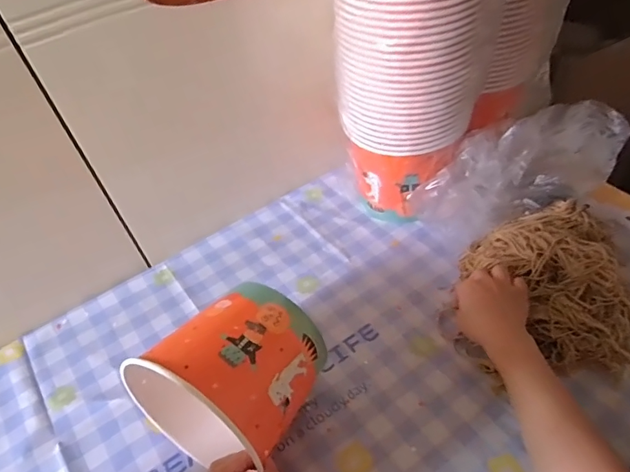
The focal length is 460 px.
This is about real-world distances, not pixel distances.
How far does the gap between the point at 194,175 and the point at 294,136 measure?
0.571ft

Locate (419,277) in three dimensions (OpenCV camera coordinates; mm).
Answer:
(143, 58, 616)

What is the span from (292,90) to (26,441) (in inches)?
23.12

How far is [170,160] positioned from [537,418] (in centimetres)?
56.0

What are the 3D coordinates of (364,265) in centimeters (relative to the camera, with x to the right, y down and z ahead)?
(7.1, 4.3, 63.8)

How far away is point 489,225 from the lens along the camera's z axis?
60.5 cm

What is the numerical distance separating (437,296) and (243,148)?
1.202 ft

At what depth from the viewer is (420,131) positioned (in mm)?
566

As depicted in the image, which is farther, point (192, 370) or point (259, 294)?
point (259, 294)

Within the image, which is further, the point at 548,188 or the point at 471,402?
the point at 548,188

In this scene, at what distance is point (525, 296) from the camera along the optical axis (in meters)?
0.49

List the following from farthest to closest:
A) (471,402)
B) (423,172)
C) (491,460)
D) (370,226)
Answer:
(370,226)
(423,172)
(471,402)
(491,460)

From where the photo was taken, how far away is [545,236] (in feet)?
1.73

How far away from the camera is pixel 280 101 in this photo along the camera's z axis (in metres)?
0.74

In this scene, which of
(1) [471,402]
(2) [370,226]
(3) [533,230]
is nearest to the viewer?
(1) [471,402]

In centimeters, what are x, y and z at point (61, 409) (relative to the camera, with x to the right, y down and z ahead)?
(-29.5, 20.4, 53.3)

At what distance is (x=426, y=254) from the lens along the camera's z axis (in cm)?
64.7

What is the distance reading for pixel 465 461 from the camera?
43.9 centimetres

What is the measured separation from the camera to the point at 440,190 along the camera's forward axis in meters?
0.59

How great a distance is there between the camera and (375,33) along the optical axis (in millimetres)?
500

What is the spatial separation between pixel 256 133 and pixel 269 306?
37.5 centimetres

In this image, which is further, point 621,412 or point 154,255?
point 154,255

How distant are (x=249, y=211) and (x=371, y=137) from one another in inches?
9.70
